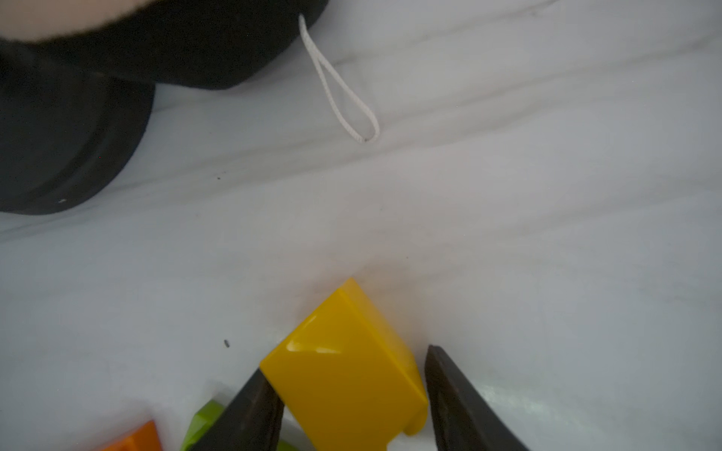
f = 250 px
How far away from the viewer does point (395, 268) sit?
about 103 millimetres
Tell me the distance between the camera and point (210, 128).
about 117 millimetres
What's the distance from my viewpoint to point (555, 81)?
about 104 millimetres
What's the camera's distance to point (498, 266)?
about 99 millimetres
how far is point (210, 128) from point (555, 81) in real life
about 151 millimetres
What's the distance between point (117, 143) and point (498, 266)?
about 169 millimetres
Camera-to-point (117, 143) range?
about 111 millimetres
